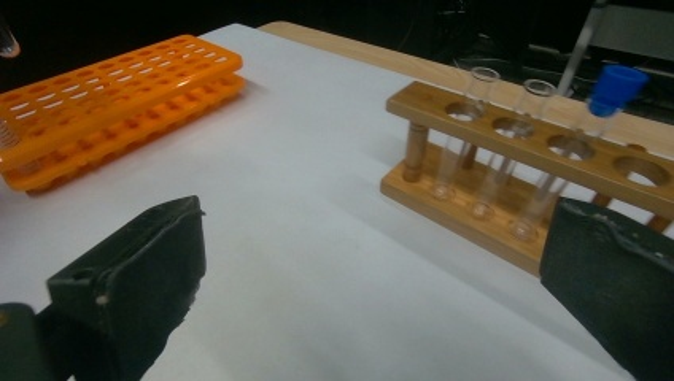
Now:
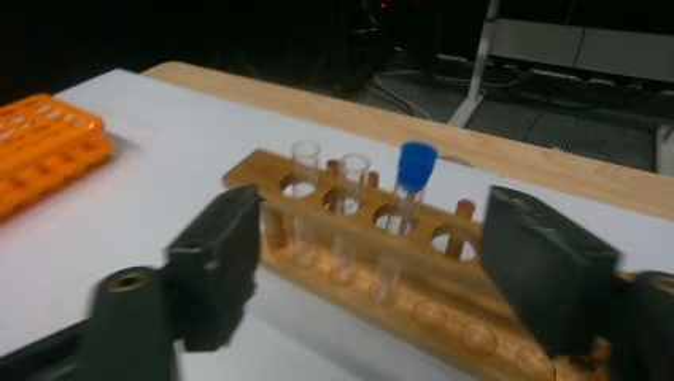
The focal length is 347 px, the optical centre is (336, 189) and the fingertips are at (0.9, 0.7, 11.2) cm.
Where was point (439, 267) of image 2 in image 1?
[625, 187]
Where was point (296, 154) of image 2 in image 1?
[473, 78]
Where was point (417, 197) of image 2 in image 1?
[604, 123]
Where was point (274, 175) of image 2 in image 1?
[438, 102]
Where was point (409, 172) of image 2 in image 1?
[609, 93]
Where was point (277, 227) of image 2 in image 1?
[419, 160]
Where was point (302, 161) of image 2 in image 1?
[476, 86]
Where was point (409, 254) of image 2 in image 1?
[588, 177]
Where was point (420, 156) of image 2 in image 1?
[627, 74]
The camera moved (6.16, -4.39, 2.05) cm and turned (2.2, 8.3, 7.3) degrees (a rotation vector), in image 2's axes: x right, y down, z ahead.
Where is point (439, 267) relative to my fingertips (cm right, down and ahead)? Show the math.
In image 1: (625, 187)
Lens distortion: small
With the camera's turn undone = (625, 187) rotated by (-2.2, -8.3, -7.3) degrees = (547, 170)
Parallax in x = 547 - 439 = 108 px
Pixels from centre = 547 - 336 = 211 px
Depth = (focal length * move right - pixels from centre * move ahead) / parallax = (347 * 6.16 - 211 * 2.05) / 108 = (2137.52 - 432.55) / 108 = 1704.97 / 108 = 15.8 cm
Right of the camera = (x - centre x) * depth / focal length = (439 - 336) * 15.8 / 347 = 4.7 cm
Down from the camera = (y - centre y) * depth / focal length = (267 - 189) * 15.8 / 347 = 3.6 cm
From the fingertips = (right, down, depth) - fingertips = (4.7, 3.6, 15.8) - (0.9, 0.7, 11.2) = (3.8, 2.9, 4.6) cm
If I closed now, would that point be between the fingertips? no
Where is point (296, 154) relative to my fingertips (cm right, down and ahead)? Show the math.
In image 1: (473, 78)
Lens distortion: small
With the camera's turn undone = (473, 78) rotated by (-2.2, -8.3, -7.3) degrees = (403, 84)
Parallax in x = 403 - 296 = 107 px
Pixels from centre = 403 - 336 = 67 px
Depth = (focal length * move right - pixels from centre * move ahead) / parallax = (347 * 6.16 - 67 * 2.05) / 107 = (2137.52 - 137.35) / 107 = 2000.17 / 107 = 18.7 cm
Right of the camera = (x - centre x) * depth / focal length = (296 - 336) * 18.7 / 347 = -2.2 cm
Down from the camera = (y - centre y) * depth / focal length = (154 - 189) * 18.7 / 347 = -1.9 cm
From the fingertips = (right, down, depth) - fingertips = (-2.2, -1.9, 18.7) - (0.9, 0.7, 11.2) = (-3.1, -2.6, 7.5) cm
If I closed now, would that point be between the fingertips? no
